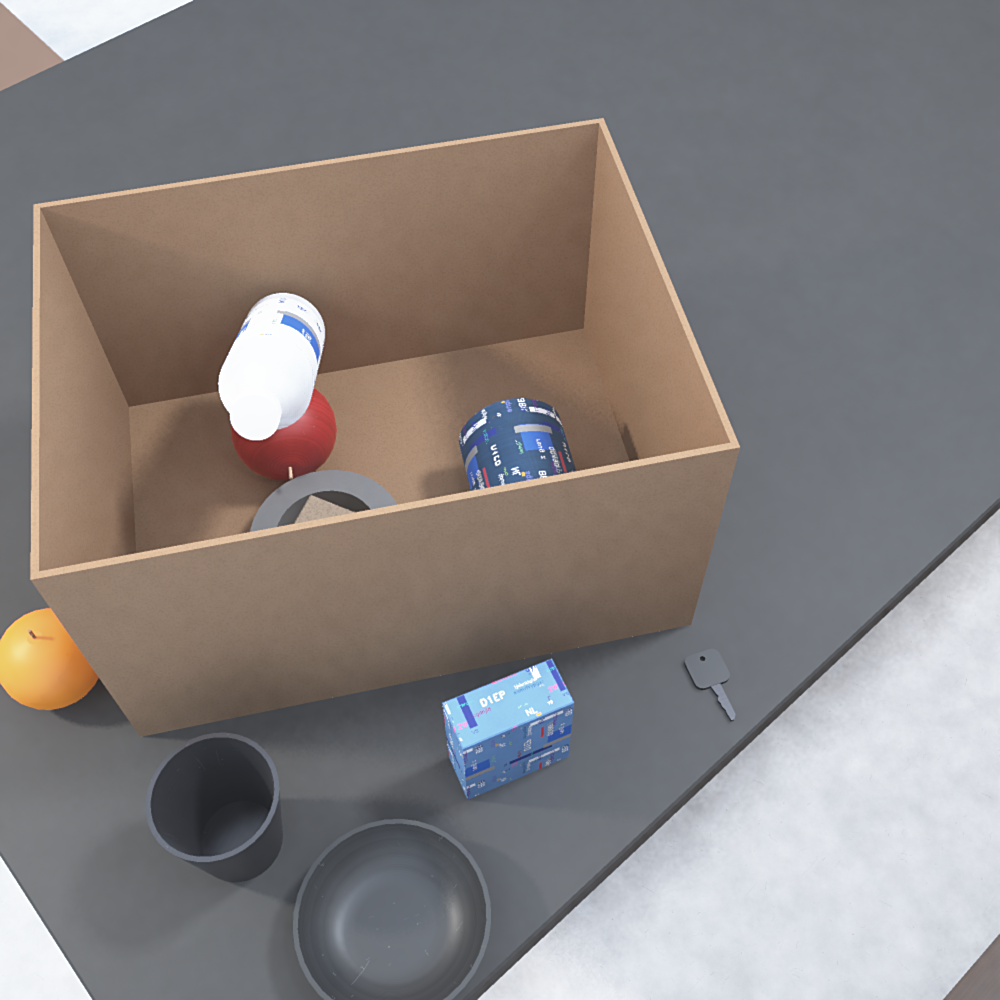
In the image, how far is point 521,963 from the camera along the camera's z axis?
146.8 centimetres

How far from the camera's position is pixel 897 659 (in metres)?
1.698

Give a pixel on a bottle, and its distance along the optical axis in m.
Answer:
(272, 365), 0.744 m

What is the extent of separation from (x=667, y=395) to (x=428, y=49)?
0.639 m

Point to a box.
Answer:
[509,728]

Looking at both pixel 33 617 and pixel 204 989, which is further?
pixel 33 617

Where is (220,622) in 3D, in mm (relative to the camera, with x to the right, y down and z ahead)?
(-169, 74, 701)

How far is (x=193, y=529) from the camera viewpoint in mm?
895

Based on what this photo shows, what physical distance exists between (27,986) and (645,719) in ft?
3.478

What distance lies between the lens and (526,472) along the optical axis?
2.702 ft

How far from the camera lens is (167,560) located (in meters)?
0.634

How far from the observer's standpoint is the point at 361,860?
0.743 metres

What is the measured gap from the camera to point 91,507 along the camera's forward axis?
76.9 centimetres

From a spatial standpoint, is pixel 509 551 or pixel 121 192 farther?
pixel 121 192

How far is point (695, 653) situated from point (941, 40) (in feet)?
2.599

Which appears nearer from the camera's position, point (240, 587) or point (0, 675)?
point (240, 587)

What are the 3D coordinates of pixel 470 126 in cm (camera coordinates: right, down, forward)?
(-3.0, -37.6, 116.2)

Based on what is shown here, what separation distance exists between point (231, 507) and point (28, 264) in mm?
350

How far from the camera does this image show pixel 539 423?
85.3 cm
